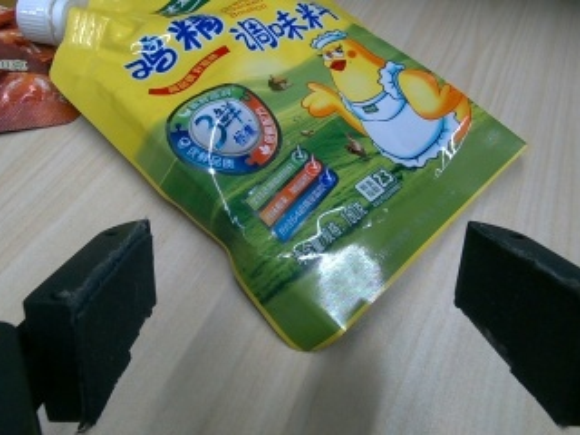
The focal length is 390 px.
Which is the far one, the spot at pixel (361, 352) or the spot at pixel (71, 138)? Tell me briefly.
Probably the spot at pixel (71, 138).
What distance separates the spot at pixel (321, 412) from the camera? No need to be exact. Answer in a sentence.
It's 12 cm away.
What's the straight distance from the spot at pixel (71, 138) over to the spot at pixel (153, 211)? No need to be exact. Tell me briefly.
Just about 5 cm.
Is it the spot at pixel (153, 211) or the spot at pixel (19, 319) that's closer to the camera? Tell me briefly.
Going with the spot at pixel (19, 319).
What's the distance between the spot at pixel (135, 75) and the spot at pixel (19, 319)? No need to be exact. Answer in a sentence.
My estimate is 10 cm.
